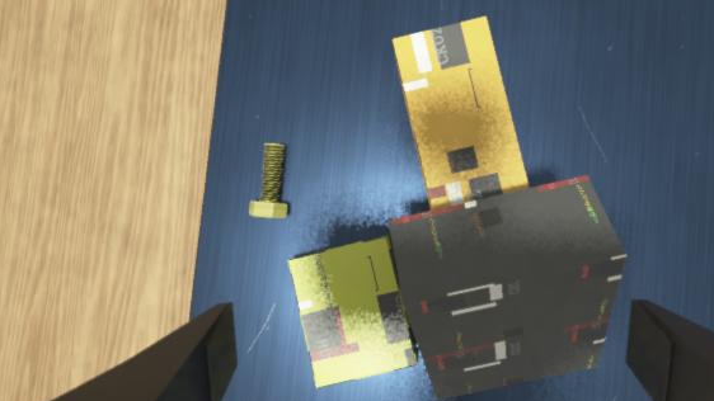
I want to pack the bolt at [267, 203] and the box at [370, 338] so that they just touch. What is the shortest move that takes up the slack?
roughly 23 millimeters

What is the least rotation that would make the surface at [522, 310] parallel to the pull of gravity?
roughly 35°

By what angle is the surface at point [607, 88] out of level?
roughly 0°

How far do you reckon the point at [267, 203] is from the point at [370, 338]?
roughly 92 millimeters

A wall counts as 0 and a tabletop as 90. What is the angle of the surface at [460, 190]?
roughly 90°

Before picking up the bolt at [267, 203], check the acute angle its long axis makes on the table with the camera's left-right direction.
roughly 85°

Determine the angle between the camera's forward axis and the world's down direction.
roughly 7°

